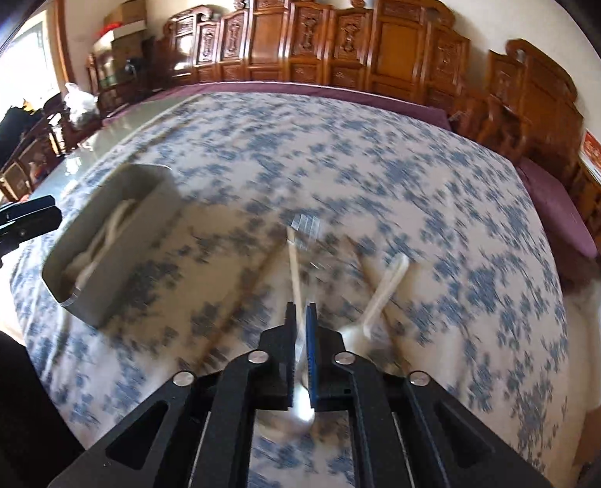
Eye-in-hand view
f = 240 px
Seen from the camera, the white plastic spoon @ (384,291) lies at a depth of 21 centimeters.
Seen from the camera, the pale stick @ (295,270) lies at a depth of 23 centimeters.
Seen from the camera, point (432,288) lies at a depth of 21 centimeters.
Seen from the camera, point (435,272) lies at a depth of 23 centimeters.
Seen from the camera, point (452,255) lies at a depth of 24 centimeters.
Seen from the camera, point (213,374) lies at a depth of 7 centimeters.
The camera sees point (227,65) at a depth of 114 centimeters.
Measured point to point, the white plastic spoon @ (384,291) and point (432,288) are 5 centimeters apart.
